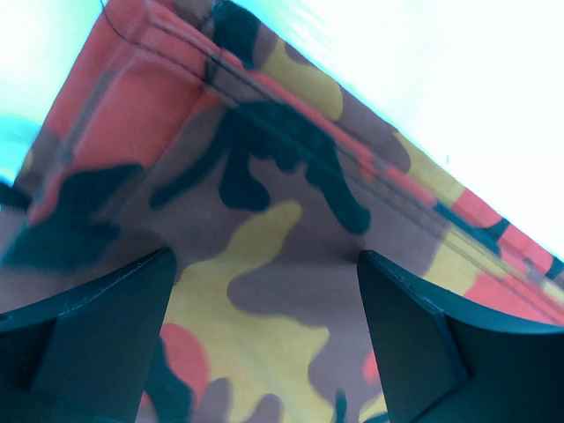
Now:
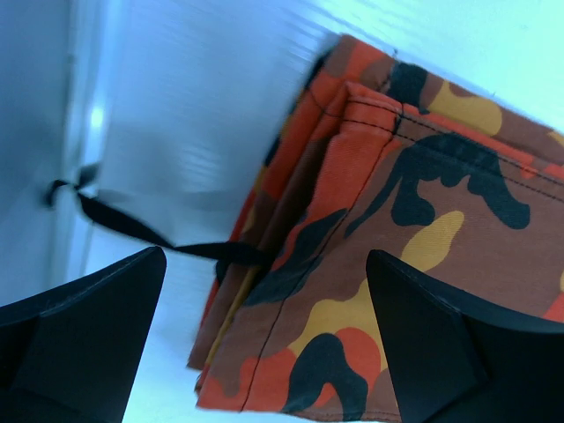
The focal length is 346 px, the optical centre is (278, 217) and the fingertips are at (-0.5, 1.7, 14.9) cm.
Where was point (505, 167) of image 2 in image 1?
[344, 161]
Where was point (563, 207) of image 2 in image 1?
[404, 221]
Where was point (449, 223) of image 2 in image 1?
[285, 215]
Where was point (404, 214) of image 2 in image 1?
[235, 195]
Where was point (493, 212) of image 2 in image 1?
[332, 211]
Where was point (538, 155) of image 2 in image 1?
[379, 155]
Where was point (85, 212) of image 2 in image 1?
out of view
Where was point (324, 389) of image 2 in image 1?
[143, 396]
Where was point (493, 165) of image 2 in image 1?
[331, 155]
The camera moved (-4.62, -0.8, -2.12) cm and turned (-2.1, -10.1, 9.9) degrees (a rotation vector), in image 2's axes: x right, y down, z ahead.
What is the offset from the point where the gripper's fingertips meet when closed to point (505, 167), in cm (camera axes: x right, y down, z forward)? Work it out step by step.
Same point in image 1: (344, 161)
Lens distortion: small
Corrected for the turn = (344, 161) rotated by (2.1, 10.1, -9.9) degrees = (398, 128)
Disparity in x = 398 - 505 = -107 px
Pixels from centre = 398 - 278 = 120 px
Depth = (focal length * move right - pixels from centre * move ahead) / disparity = (346 * (-4.62) - 120 * (-2.12)) / (-107) = (-1598.52 - (-254.4)) / (-107) = -1344.12 / (-107) = 12.6 cm
Right of the camera = (x - centre x) * depth / focal length = (505 - 278) * 12.6 / 346 = 8.3 cm
Down from the camera = (y - centre y) * depth / focal length = (167 - 217) * 12.6 / 346 = -1.8 cm
From the fingertips = (right, down, depth) - fingertips = (8.3, -1.8, 12.6) - (-0.5, 1.7, 14.9) = (8.8, -3.5, -2.3) cm
Between the fingers? no
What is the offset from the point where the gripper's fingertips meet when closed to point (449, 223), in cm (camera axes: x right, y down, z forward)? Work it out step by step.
Same point in image 1: (285, 215)
Lens distortion: small
Corrected for the turn = (285, 215) rotated by (2.1, 10.1, -9.9) degrees = (345, 196)
Disparity in x = 345 - 449 = -104 px
Pixels from centre = 345 - 278 = 67 px
Depth = (focal length * move right - pixels from centre * move ahead) / disparity = (346 * (-4.62) - 67 * (-2.12)) / (-104) = (-1598.52 - (-142.04)) / (-104) = -1456.48 / (-104) = 14.0 cm
Right of the camera = (x - centre x) * depth / focal length = (449 - 278) * 14.0 / 346 = 6.9 cm
Down from the camera = (y - centre y) * depth / focal length = (223 - 217) * 14.0 / 346 = 0.2 cm
From the fingertips = (right, down, depth) - fingertips = (6.9, 0.2, 14.0) - (-0.5, 1.7, 14.9) = (7.4, -1.5, -0.9) cm
Between the fingers? no
